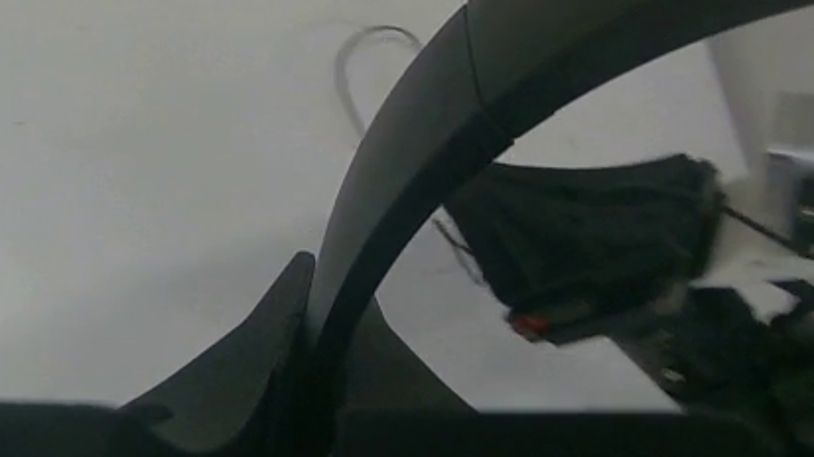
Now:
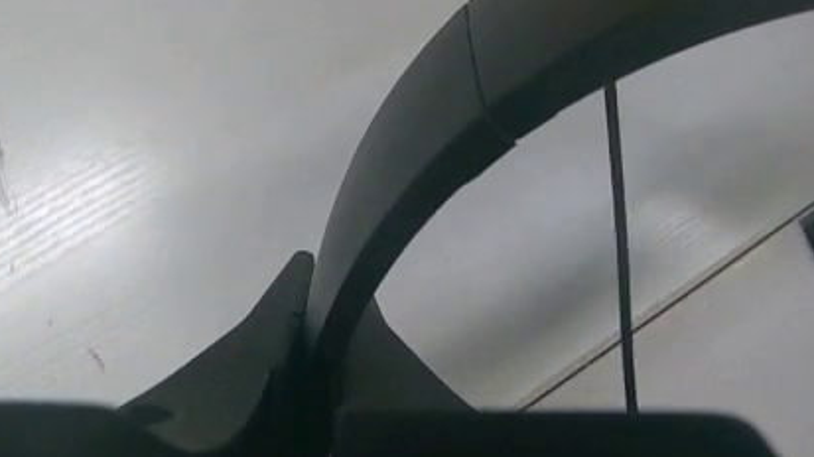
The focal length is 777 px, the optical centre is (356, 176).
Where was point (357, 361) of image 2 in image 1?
on the gripper
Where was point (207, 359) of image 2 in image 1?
on the gripper
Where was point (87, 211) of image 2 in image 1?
out of view
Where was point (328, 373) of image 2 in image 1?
on the gripper
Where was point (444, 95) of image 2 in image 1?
on the gripper
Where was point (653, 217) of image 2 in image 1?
out of view
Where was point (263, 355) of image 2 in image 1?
on the gripper
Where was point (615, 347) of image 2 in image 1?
out of view
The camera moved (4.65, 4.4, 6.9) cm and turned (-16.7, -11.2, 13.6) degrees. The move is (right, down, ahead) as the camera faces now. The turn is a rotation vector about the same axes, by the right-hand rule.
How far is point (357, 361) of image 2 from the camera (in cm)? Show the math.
Same point in image 1: it moves with the camera, so can't triangulate
Depth: about 9.1 cm
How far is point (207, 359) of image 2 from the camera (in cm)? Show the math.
Same point in image 1: it moves with the camera, so can't triangulate
Depth: about 9.2 cm
